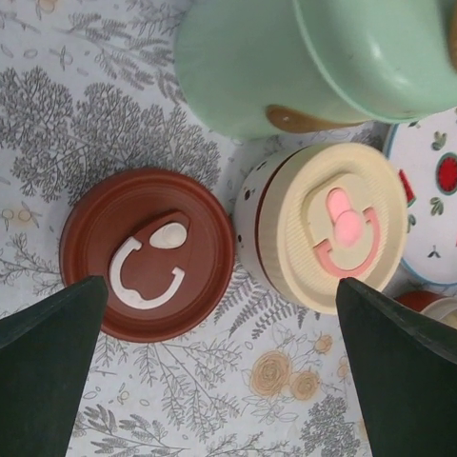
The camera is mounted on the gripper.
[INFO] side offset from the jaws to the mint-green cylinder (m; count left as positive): -0.04
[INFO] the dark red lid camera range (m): 0.26
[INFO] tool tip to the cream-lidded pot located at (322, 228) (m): 0.13
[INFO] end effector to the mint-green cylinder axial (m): 0.07
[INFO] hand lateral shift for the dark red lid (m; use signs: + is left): +0.05
